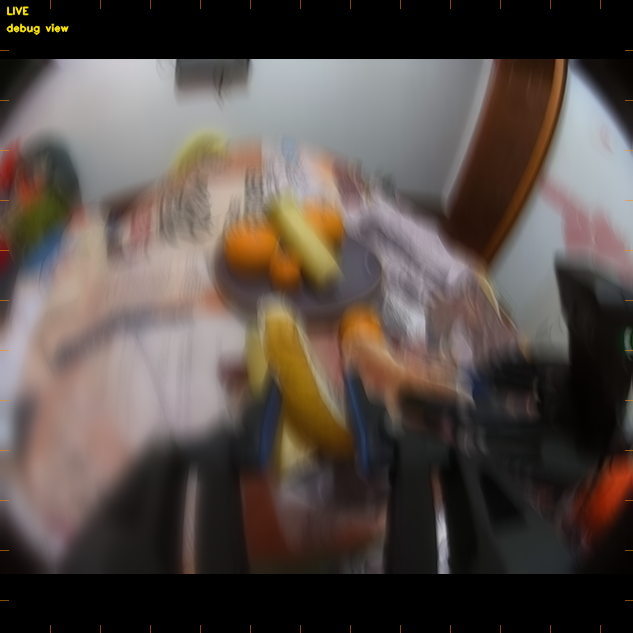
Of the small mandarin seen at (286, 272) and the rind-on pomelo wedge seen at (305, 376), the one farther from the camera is the small mandarin.
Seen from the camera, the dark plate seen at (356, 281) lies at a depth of 10.6 inches.
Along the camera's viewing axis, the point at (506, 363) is 5.7 inches out.
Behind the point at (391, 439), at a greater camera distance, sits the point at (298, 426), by 2.4 inches.
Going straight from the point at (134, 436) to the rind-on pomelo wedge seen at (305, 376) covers 5.6 inches.
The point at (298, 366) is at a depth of 4.0 inches.
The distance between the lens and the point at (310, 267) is 9.4 inches.
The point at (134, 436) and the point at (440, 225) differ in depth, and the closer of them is the point at (134, 436).
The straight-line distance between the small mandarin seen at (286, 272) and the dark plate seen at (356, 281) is 3.3 inches.
